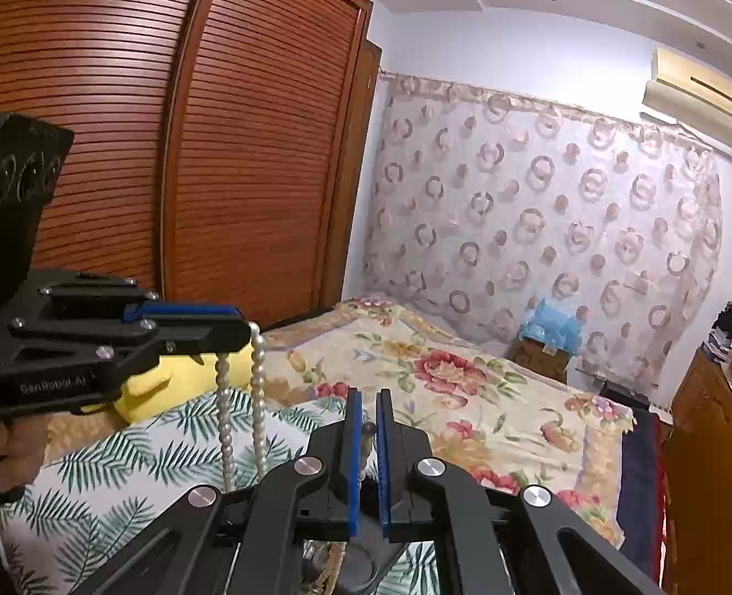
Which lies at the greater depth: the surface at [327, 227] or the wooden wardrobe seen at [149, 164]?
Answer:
the surface at [327, 227]
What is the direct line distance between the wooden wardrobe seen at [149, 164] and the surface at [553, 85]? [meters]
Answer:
2.082 m
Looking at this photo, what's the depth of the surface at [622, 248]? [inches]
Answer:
59.3 in
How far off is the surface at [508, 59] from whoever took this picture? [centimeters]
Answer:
161.5 cm
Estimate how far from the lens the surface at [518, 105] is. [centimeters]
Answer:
165.8 cm
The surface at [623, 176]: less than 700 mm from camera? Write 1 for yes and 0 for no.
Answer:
0
